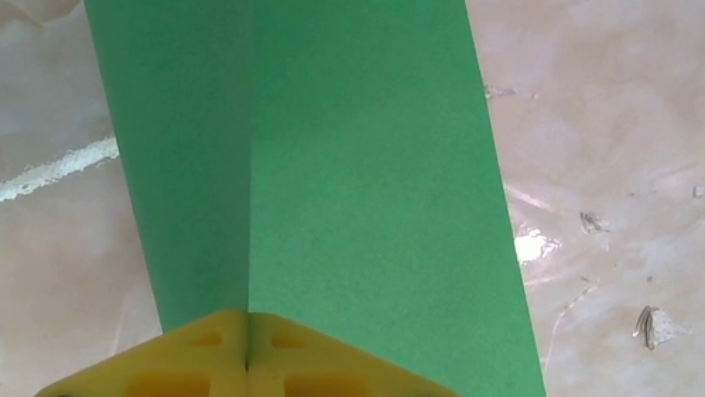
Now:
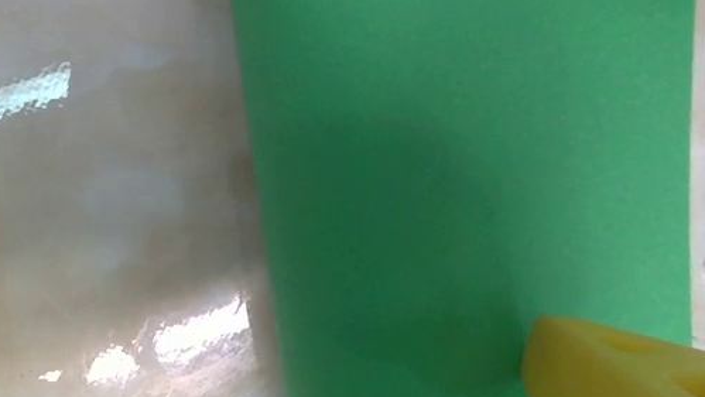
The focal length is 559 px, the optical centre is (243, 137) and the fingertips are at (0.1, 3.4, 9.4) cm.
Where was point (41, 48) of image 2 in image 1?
[33, 109]
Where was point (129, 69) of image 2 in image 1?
[92, 117]
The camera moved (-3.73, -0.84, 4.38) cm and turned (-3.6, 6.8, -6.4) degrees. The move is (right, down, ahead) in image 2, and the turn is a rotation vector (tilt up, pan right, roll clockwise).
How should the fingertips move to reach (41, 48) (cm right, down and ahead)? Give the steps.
Same point in image 1: (33, 109)
Lens distortion: small
Corrected for the turn = (33, 109) rotated by (3.6, -6.8, 6.4) degrees = (-41, 43)
Parallax in x = -41 - 41 = -82 px
Pixels from centre = -41 - 243 = -284 px
Depth = (focal length × move right - pixels from centre × move ahead) / parallax = (559 × (-3.73) - (-284) × 4.38) / (-82) = (-2085.07 - (-1243.92)) / (-82) = -841.15 / (-82) = 10.3 cm
Right of the camera = (x - centre x) × depth / focal length = (41 - 243) × 10.3 / 559 = -3.7 cm
Down from the camera = (y - centre y) × depth / focal length = (48 - 137) × 10.3 / 559 = -1.6 cm
From the fingertips = (right, down, depth) - fingertips = (-3.7, -1.6, 10.3) - (0.1, 3.4, 9.4) = (-3.8, -5.0, 0.9) cm
Between the fingers? no
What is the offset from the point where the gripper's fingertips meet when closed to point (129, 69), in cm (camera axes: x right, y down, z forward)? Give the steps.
Same point in image 1: (92, 117)
Lens distortion: small
Corrected for the turn = (92, 117) rotated by (3.6, -6.8, 6.4) degrees = (23, 59)
Parallax in x = 23 - 129 = -106 px
Pixels from centre = 23 - 243 = -220 px
Depth = (focal length × move right - pixels from centre × move ahead) / parallax = (559 × (-3.73) - (-220) × 4.38) / (-106) = (-2085.07 - (-963.6)) / (-106) = -1121.47 / (-106) = 10.6 cm
Right of the camera = (x - centre x) × depth / focal length = (129 - 243) × 10.6 / 559 = -2.2 cm
Down from the camera = (y - centre y) × depth / focal length = (69 - 137) × 10.6 / 559 = -1.3 cm
From the fingertips = (right, down, depth) - fingertips = (-2.2, -1.3, 10.6) - (0.1, 3.4, 9.4) = (-2.3, -4.7, 1.2) cm
Between the fingers? no
